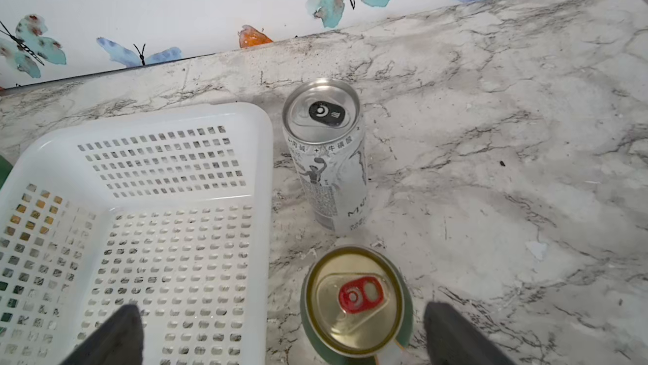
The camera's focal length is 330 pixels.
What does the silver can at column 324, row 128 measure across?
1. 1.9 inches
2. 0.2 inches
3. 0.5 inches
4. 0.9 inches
1.
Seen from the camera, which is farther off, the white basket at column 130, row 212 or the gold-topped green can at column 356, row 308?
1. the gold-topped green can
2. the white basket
2.
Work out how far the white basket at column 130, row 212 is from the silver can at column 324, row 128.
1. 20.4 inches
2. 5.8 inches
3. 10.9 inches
3.
